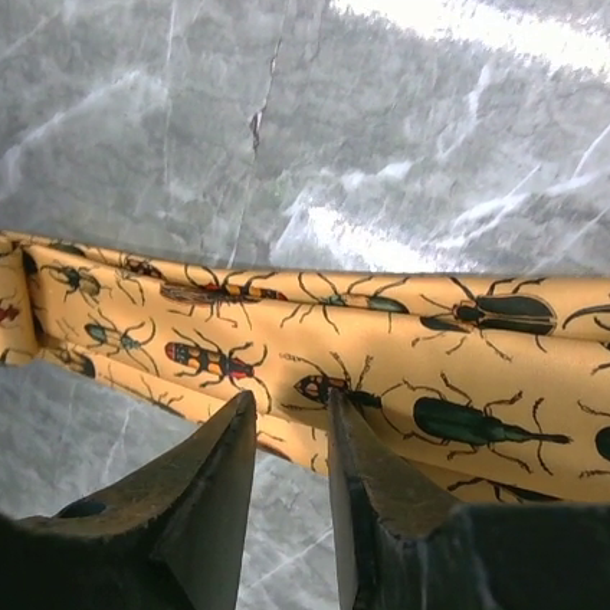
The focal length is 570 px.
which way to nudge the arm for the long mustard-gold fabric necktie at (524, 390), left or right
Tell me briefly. The long mustard-gold fabric necktie at (524, 390)? right.
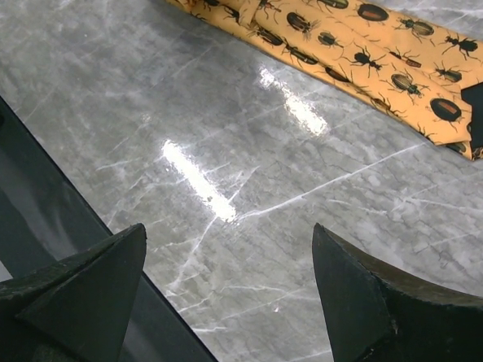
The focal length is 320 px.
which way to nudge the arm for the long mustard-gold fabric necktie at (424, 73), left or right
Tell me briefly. The long mustard-gold fabric necktie at (424, 73)? right.
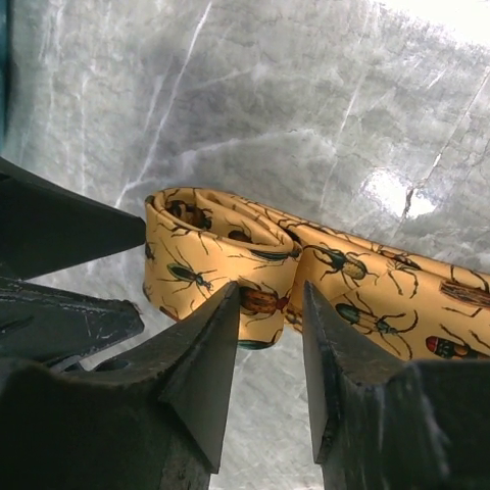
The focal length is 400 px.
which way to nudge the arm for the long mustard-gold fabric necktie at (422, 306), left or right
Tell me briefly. The long mustard-gold fabric necktie at (422, 306)? right.
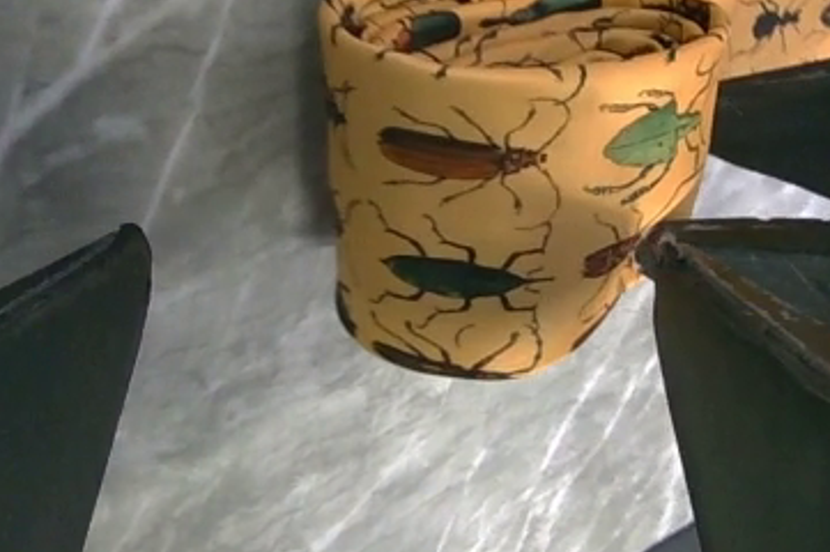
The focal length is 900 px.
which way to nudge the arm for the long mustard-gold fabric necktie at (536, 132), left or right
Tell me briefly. The long mustard-gold fabric necktie at (536, 132)? right.
